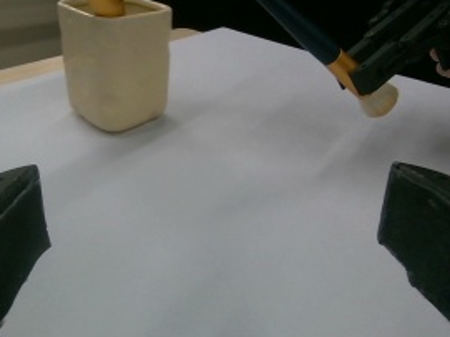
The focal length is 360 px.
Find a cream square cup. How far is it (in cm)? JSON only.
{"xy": [113, 47], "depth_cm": 29.2}
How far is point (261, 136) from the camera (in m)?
0.36
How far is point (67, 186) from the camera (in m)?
0.28
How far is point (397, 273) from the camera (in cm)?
22.7
